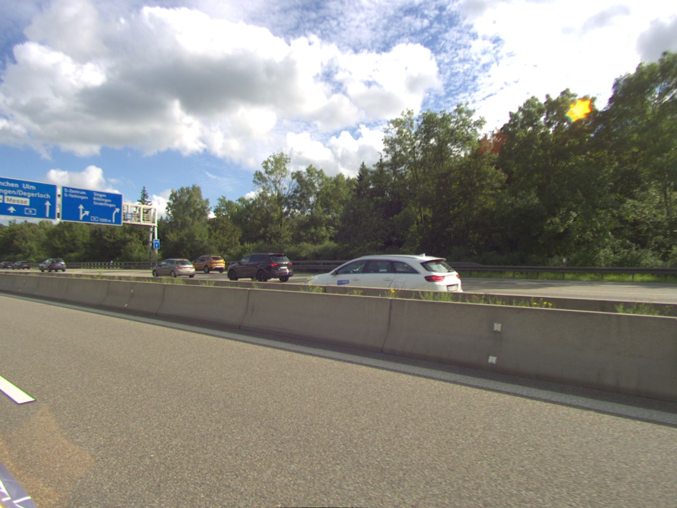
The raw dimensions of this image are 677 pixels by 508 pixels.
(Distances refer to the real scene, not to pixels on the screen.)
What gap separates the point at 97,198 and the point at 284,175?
80.7 ft

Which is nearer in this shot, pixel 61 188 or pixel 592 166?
pixel 592 166

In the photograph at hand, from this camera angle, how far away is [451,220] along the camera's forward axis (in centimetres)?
3782

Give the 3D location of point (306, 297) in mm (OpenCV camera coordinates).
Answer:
(-598, 780, 7807)

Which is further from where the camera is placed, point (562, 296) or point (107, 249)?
point (107, 249)

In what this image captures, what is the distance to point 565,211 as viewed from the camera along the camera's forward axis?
1244 inches

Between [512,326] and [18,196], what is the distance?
56.5 m

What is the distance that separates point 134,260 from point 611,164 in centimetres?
6574

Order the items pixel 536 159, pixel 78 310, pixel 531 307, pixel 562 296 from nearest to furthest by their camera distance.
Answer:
pixel 531 307 < pixel 562 296 < pixel 78 310 < pixel 536 159

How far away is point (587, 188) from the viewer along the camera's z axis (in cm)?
2672

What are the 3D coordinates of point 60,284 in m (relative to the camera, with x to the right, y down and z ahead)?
(-10.66, 1.14, 15.80)

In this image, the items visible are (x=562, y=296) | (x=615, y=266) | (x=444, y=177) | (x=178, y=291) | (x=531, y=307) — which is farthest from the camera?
(x=444, y=177)

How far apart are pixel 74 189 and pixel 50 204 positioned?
3.27m

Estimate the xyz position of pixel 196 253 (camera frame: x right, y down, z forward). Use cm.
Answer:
(-1975, -8, 5795)

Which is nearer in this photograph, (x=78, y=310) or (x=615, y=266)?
(x=78, y=310)

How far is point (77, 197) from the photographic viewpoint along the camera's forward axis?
5131cm

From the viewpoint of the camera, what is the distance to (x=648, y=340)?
461cm

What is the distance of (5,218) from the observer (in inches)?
1789

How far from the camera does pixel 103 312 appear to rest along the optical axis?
12.0 m

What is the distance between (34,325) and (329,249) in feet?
117

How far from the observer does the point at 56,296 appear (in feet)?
51.2

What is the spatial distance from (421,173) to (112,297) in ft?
102

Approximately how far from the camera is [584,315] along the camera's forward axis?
16.6 feet
